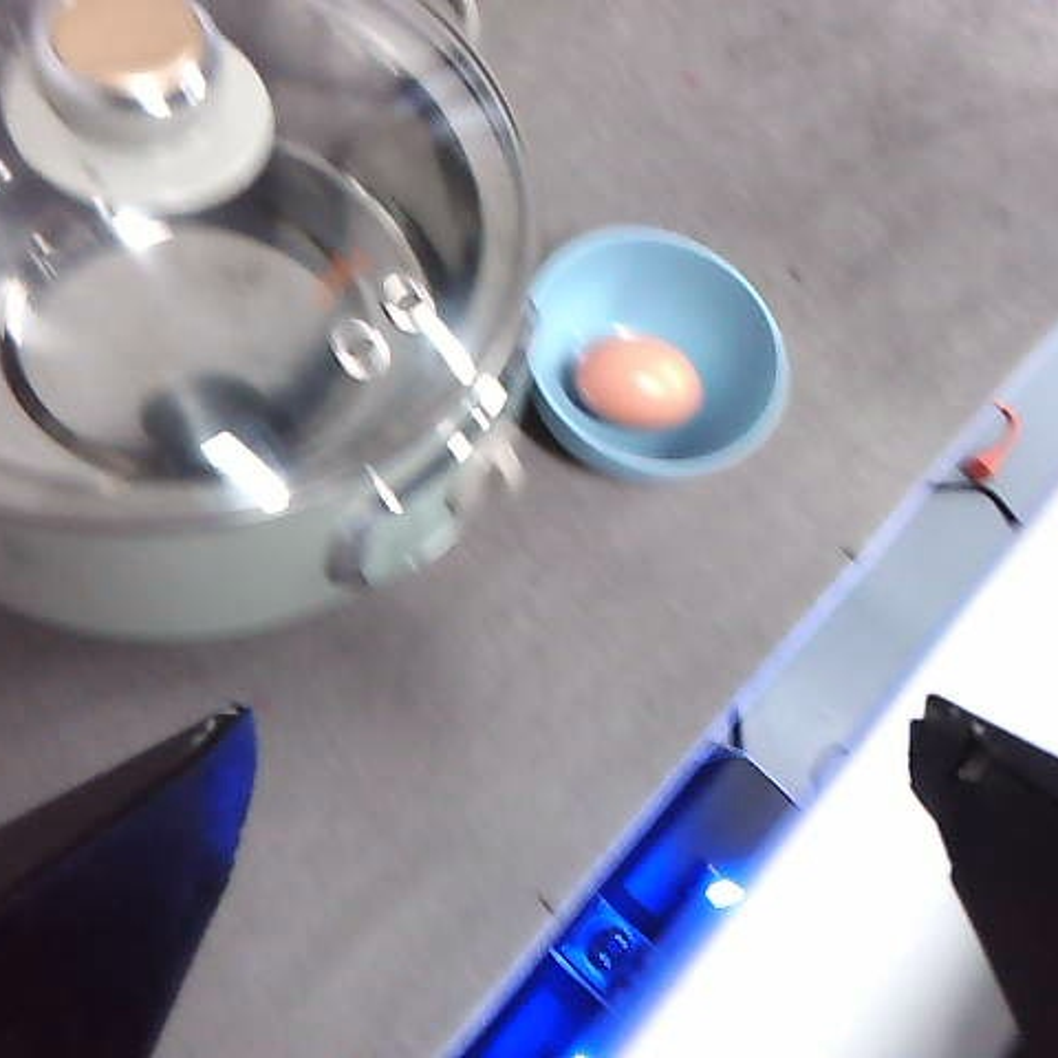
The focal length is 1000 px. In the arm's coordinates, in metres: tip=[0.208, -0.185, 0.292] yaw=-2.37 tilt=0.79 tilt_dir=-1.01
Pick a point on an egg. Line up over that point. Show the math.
Egg: pixel (638, 380)
Where the gripper would land: (436, 886)
Offset right in the image ≈ 0.075 m
Offset up in the image ≈ 0.215 m
Image right, in the arm's axes = (cos(yaw), sin(yaw)) = (cos(-2.37), sin(-2.37)) = (-0.717, -0.697)
Image up, in the arm's axes = (-sin(yaw), cos(yaw)) = (0.697, -0.717)
Move = offset right × image right + offset up × image up = 0.075 × (-0.717, -0.697) + 0.215 × (0.697, -0.717) = (0.096, -0.206) m
Target = tip + move = (0.208, -0.185) + (0.096, -0.206) = (0.304, -0.391) m
Distance to move = √(0.096² + (-0.206)²) = 0.227 m
Lined up already (within 0.02 m)? 0.227 ≥ 0.02, so no
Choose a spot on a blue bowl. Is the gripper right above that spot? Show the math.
Blue bowl: pixel (618, 281)
Where the gripper would land: (436, 886)
Offset right in the image ≈ 0.065 m
Offset up in the image ≈ 0.260 m
Image right, in the arm's axes = (cos(yaw), sin(yaw)) = (cos(-2.37), sin(-2.37)) = (-0.717, -0.697)
Image up, in the arm's axes = (-sin(yaw), cos(yaw)) = (0.697, -0.717)
Move = offset right × image right + offset up × image up = 0.065 × (-0.717, -0.697) + 0.260 × (0.697, -0.717) = (0.135, -0.232) m
Target = tip + move = (0.208, -0.185) + (0.135, -0.232) = (0.343, -0.417) m
Distance to move = √(0.135² + (-0.232)²) = 0.268 m
Lined up (within 0.02 m)? 0.268 ≥ 0.02, so no
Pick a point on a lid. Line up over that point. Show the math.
Lid: pixel (197, 258)
Where the gripper would land: (436, 886)
Offset right in the image ≈ -0.114 m
Offset up in the image ≈ 0.237 m
Image right, in the arm's axes = (cos(yaw), sin(yaw)) = (cos(-2.37), sin(-2.37)) = (-0.717, -0.697)
Image up, in the arm's axes = (-sin(yaw), cos(yaw)) = (0.697, -0.717)
Move = offset right × image right + offset up × image up = -0.114 × (-0.717, -0.697) + 0.237 × (0.697, -0.717) = (0.247, -0.090) m
Target = tip + move = (0.208, -0.185) + (0.247, -0.090) = (0.455, -0.275) m
Distance to move = √(0.247² + (-0.090)²) = 0.263 m
Lined up already (within 0.02 m)? 0.263 ≥ 0.02, so no
